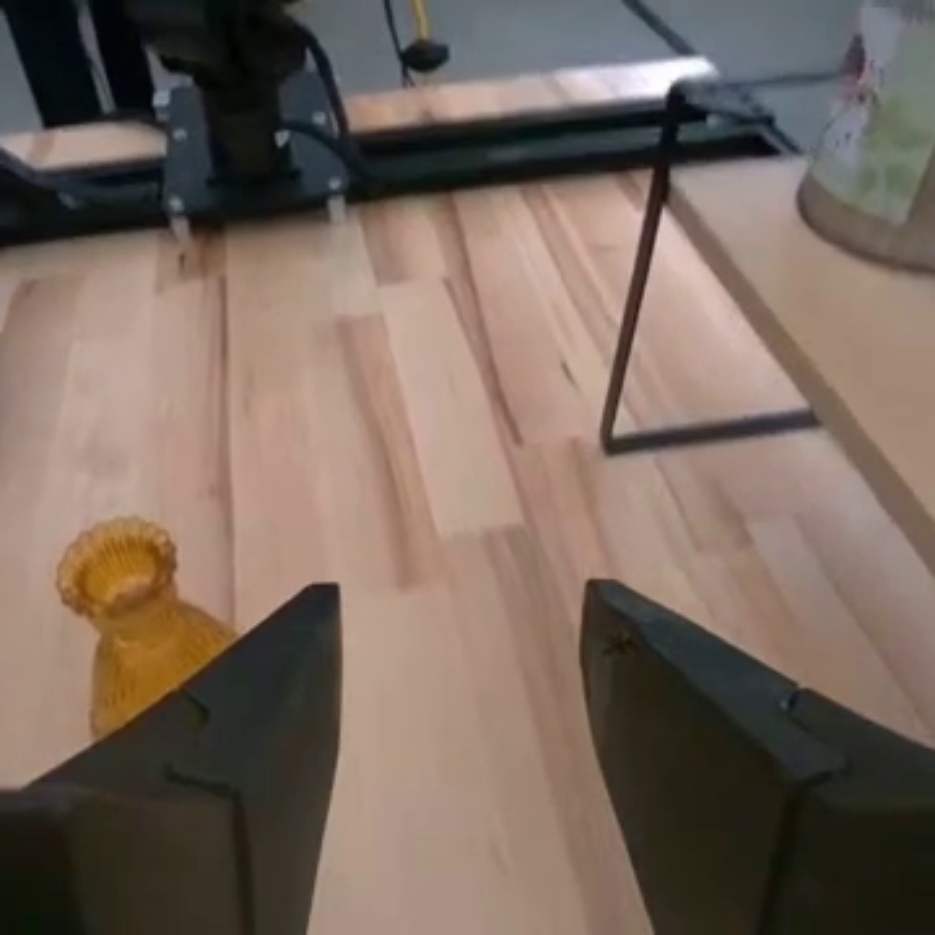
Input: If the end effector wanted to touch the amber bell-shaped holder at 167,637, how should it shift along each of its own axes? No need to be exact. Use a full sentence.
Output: Measured from the fingertips in the gripper's own frame, the amber bell-shaped holder at 167,637 lies 9 cm to the left, 10 cm down and 15 cm forward.
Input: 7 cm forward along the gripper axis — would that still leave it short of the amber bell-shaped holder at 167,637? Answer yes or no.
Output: yes
